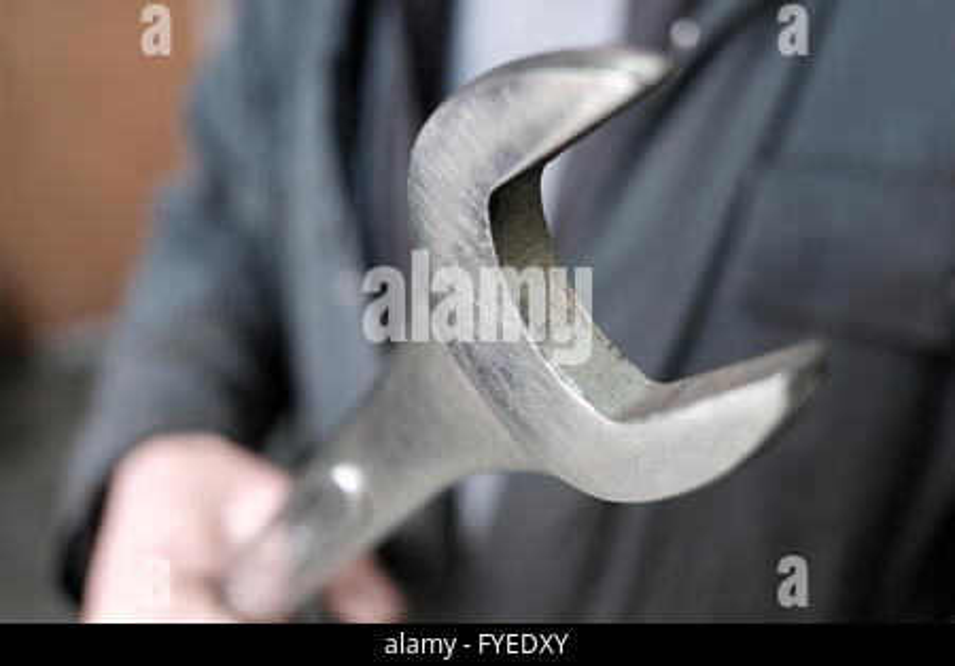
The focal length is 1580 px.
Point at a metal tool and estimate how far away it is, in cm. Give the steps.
Position in the image: (512, 376)
Edges: (266, 618), (669, 66)
Span in the image = √((669 − 266)² + (618 − 66)²) = 683 px
True span ≈ 18.0 cm
Depth = focal length × true span / span in the image = 1580 × 18.0 / 683 = 41.6 cm
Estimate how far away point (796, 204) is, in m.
0.61
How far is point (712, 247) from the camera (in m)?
0.62
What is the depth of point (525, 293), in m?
0.42
